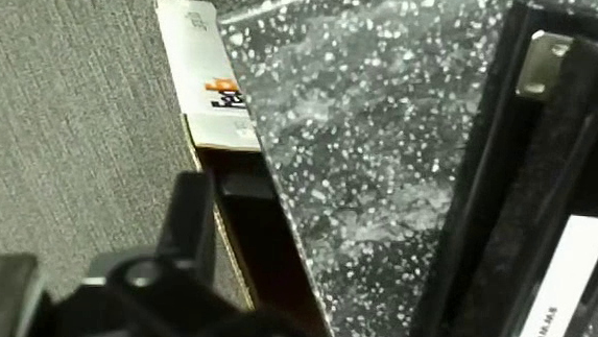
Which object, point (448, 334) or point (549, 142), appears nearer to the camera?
point (549, 142)

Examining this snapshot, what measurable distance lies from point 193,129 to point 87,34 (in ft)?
2.138

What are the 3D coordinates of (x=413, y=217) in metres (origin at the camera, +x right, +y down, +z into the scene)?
(0.039, 0.016, 0.260)

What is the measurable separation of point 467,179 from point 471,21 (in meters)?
0.051

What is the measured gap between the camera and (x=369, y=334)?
276 mm

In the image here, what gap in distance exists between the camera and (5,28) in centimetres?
108.3

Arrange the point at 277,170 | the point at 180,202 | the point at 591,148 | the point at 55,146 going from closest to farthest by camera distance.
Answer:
the point at 180,202
the point at 591,148
the point at 277,170
the point at 55,146

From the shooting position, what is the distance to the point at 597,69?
0.189 meters

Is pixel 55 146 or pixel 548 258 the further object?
pixel 55 146

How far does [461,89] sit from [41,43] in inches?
37.95

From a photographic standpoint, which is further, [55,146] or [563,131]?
[55,146]

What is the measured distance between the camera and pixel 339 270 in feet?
0.873

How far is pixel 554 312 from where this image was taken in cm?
21.9

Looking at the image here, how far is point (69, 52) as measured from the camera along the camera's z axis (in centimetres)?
110.4

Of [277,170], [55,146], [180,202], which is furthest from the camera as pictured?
[55,146]

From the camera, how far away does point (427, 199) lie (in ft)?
0.847

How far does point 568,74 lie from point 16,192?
3.627 ft

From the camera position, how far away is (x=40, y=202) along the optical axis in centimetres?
119.2

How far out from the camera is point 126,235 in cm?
122.4

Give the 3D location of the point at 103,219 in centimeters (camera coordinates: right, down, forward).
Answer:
(-30.8, 8.0, 121.2)

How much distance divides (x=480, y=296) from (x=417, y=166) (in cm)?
4.7

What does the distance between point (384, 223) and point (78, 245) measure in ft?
3.413

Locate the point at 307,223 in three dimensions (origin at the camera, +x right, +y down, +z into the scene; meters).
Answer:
(0.003, 0.018, 0.259)
